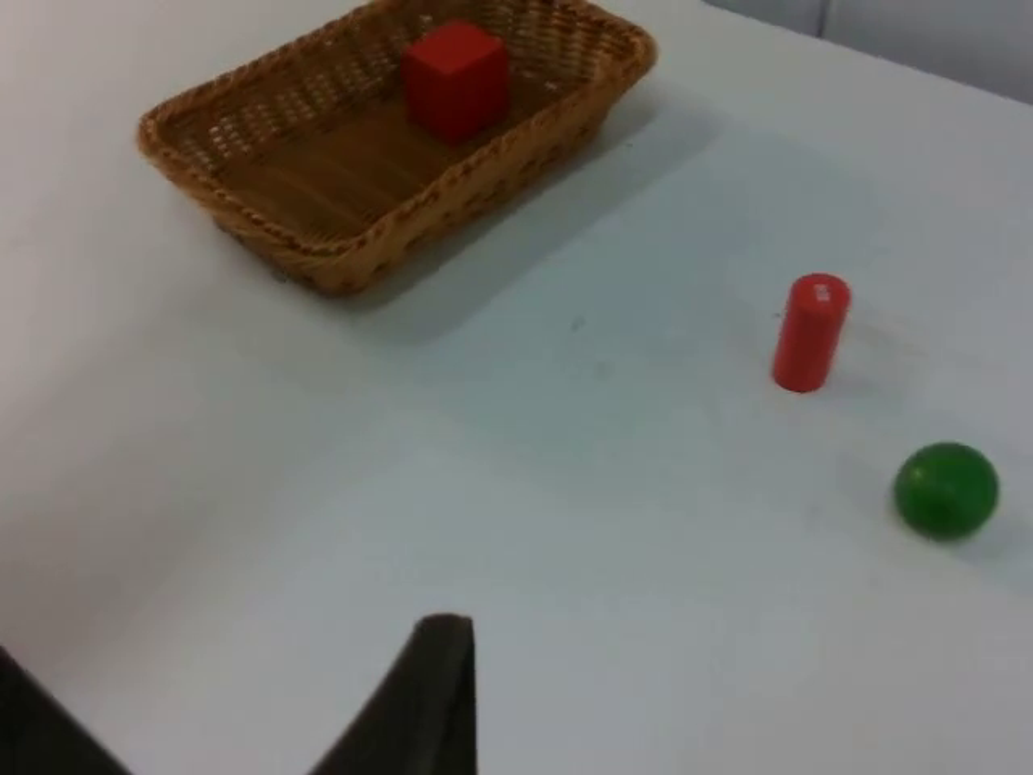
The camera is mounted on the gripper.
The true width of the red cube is 7.4 centimetres.
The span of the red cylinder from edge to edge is 2.9 centimetres.
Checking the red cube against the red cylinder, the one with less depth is the red cylinder.
